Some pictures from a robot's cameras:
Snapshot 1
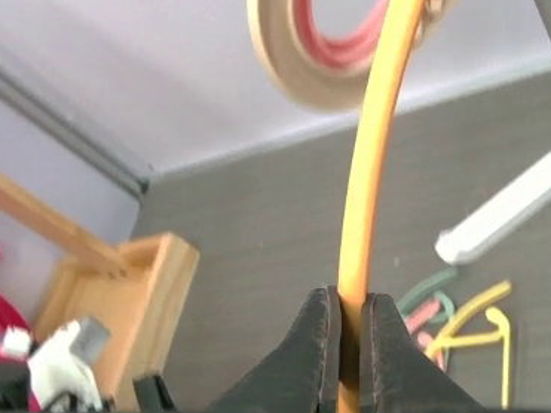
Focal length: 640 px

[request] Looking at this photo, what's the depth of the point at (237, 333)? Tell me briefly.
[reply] Its depth is about 72.9 centimeters.
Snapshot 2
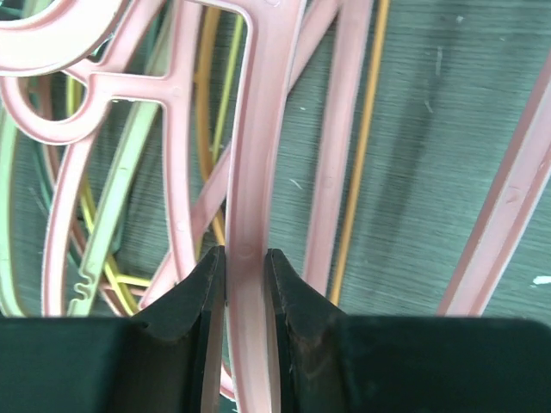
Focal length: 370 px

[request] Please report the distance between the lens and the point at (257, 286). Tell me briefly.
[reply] It's about 13.9 centimeters away.
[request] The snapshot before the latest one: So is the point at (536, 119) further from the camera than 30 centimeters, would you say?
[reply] yes
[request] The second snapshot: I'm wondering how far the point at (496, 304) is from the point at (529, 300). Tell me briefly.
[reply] Somewhere around 1.8 centimeters.
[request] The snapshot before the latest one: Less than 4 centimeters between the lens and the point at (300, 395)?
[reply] no
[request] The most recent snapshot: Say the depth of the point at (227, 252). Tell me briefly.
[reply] 13.4 centimeters from the camera.
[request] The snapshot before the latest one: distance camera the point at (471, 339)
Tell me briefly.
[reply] Maybe 53.5 centimeters.
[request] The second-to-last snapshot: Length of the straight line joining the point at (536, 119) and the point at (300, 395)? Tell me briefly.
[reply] Around 61.6 centimeters.
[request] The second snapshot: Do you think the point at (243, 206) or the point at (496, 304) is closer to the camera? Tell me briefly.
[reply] That would be the point at (243, 206).
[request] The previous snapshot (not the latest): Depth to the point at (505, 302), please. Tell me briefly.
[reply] About 53.9 centimeters.
